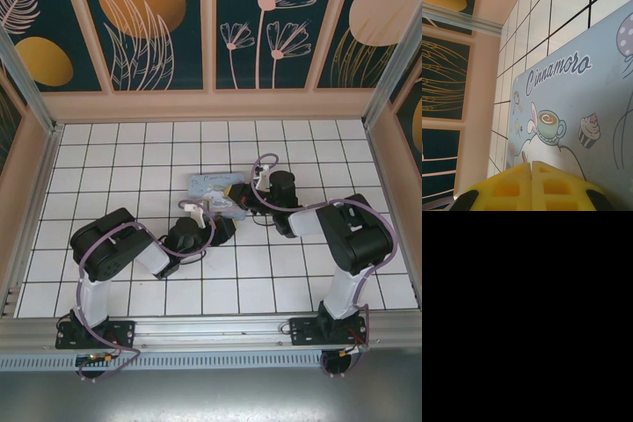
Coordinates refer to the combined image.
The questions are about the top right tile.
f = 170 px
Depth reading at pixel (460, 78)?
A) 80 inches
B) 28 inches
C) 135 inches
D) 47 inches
B
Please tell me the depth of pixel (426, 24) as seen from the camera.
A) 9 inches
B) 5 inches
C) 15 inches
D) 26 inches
D
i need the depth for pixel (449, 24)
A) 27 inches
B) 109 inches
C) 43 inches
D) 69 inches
A
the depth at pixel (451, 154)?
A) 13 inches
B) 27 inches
B
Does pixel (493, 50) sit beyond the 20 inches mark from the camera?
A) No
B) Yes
B
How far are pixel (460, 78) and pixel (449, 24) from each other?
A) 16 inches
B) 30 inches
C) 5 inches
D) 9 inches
D
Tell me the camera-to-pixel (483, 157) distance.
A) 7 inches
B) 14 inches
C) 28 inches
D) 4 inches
C
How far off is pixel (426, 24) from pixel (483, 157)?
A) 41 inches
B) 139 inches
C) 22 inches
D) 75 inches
C
